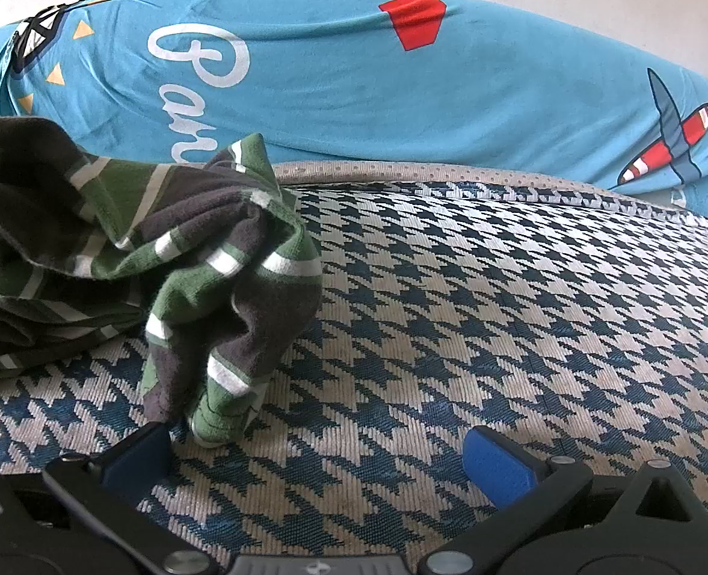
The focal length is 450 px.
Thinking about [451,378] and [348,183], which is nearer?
[451,378]

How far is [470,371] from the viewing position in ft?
0.631

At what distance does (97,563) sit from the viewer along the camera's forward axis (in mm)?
46

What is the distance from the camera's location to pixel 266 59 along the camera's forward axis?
12.61 inches

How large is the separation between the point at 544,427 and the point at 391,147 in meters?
0.265

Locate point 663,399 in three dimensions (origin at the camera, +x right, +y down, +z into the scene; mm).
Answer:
(159, 52, 184)

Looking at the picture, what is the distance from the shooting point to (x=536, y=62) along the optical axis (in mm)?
364

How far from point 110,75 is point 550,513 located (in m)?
0.401

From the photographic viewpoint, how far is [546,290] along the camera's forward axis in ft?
0.816

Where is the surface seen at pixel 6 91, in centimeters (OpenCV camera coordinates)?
(-30.5, -18.7, 28.5)

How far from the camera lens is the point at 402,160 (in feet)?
1.213

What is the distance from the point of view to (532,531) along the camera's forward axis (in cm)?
6.1

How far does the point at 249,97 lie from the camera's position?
328mm

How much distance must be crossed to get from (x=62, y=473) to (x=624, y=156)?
0.518 m

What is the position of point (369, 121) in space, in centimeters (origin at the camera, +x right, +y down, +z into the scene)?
(1.4, -13.7, 35.3)

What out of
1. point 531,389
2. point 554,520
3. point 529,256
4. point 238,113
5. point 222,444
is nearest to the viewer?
point 554,520

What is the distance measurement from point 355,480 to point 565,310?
0.519 ft

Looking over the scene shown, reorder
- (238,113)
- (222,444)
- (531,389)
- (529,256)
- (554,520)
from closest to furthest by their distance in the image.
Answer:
1. (554,520)
2. (222,444)
3. (531,389)
4. (529,256)
5. (238,113)

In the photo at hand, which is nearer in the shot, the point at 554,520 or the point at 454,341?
the point at 554,520

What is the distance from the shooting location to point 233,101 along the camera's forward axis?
32.8 centimetres

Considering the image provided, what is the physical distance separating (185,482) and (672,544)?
0.141m

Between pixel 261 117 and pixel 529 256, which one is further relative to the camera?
pixel 261 117

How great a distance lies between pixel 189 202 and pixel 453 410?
12.6cm
